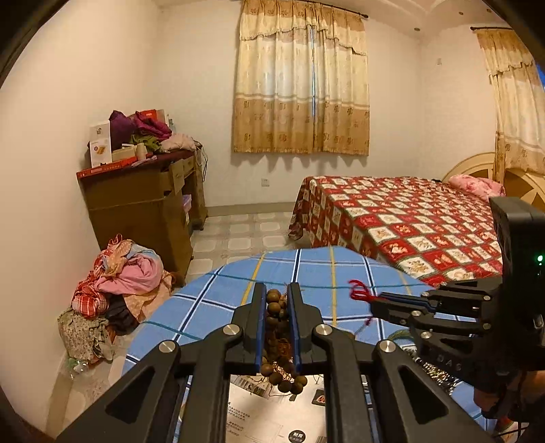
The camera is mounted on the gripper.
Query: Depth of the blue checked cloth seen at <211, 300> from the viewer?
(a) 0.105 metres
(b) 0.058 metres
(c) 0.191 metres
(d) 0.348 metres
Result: (d)
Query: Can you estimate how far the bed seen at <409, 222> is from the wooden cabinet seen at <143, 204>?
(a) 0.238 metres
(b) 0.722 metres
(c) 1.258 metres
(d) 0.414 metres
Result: (c)
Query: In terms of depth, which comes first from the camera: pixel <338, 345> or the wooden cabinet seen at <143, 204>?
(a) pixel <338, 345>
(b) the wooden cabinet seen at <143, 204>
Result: (a)
